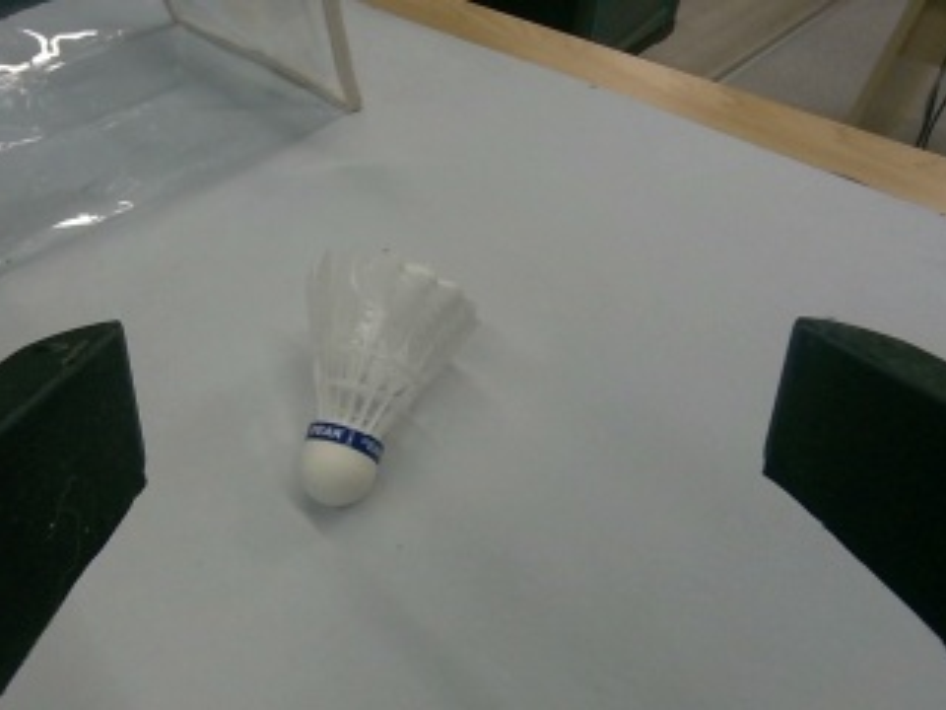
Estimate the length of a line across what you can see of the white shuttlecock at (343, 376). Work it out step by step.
Real size ≈ 6.9 cm
Edge pixels: (302, 442), (415, 265)
Size in pixels = √((415 − 302)² + (442 − 265)²) = 210 px
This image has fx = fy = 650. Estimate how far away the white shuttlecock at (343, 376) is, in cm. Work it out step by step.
Distance from the camera = focal length × real size / size in pixels = 650 × 6.9 / 210 = 21.4 cm
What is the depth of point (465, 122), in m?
0.381
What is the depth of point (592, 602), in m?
0.192
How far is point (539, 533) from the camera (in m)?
0.208
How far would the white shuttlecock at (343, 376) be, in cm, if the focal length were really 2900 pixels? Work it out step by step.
Distance from the camera = focal length × real size / size in pixels = 2900 × 6.9 / 210 = 95.3 cm
